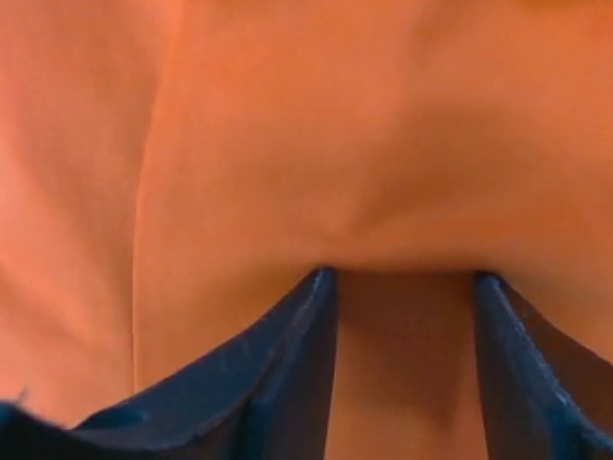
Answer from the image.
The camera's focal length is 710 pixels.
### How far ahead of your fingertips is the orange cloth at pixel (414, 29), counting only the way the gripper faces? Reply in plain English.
Roughly 27 mm.

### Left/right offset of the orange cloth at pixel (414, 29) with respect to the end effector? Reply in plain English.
Close to 2 mm to the right.

